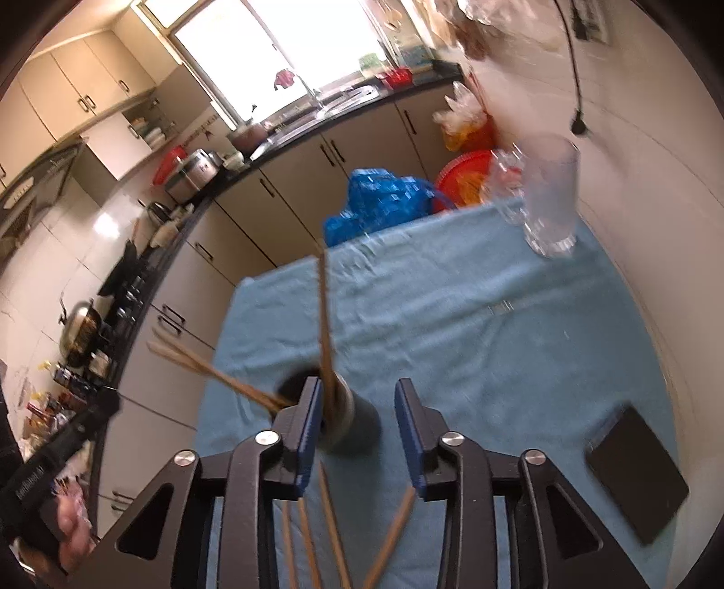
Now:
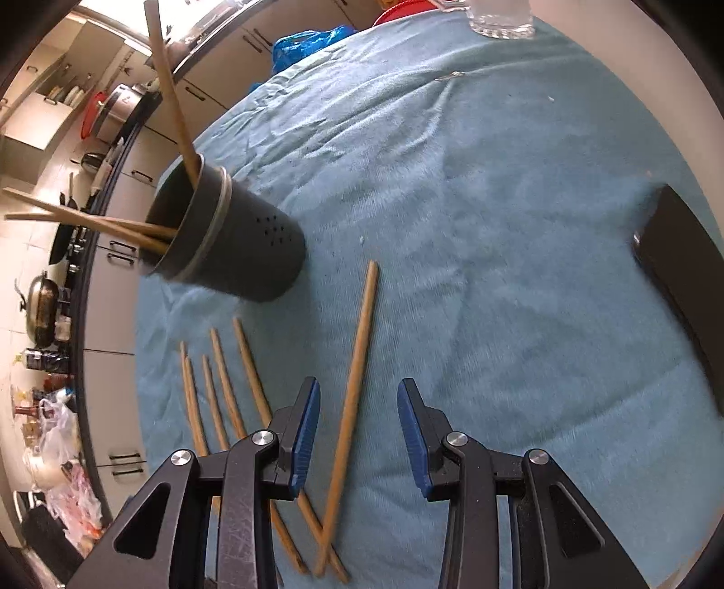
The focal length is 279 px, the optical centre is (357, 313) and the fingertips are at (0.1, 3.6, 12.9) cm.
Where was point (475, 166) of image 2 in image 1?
[500, 397]
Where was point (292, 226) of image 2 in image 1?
[373, 413]
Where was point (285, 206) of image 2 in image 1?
[368, 393]
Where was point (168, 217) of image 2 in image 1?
[285, 389]
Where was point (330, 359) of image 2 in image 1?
[386, 504]
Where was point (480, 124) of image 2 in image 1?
[511, 361]
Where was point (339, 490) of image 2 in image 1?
[375, 580]
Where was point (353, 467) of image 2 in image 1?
[387, 566]
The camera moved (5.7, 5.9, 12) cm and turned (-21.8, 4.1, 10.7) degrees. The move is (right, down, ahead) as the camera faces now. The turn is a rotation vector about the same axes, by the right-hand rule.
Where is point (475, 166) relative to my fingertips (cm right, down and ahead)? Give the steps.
In image 1: (500, 397)
Lens distortion: too large to triangulate
Depth ≈ 15.6 cm
Right of the camera ≈ 8.0 cm
Down from the camera ≈ -9.8 cm
From the fingertips = (right, down, depth) − fingertips = (8.0, -9.8, 15.6) − (0.1, 3.6, 12.9) = (7.9, -13.4, 2.7) cm
Between the fingers? no
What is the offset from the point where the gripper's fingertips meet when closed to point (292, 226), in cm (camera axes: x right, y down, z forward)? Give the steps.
In image 1: (373, 413)
Lens distortion: too large to triangulate
Depth ≈ 19.3 cm
Right of the camera ≈ -4.7 cm
Down from the camera ≈ -6.3 cm
From the fingertips = (right, down, depth) − fingertips = (-4.7, -6.3, 19.3) − (0.1, 3.6, 12.9) = (-4.8, -9.9, 6.4) cm
Between the fingers? no
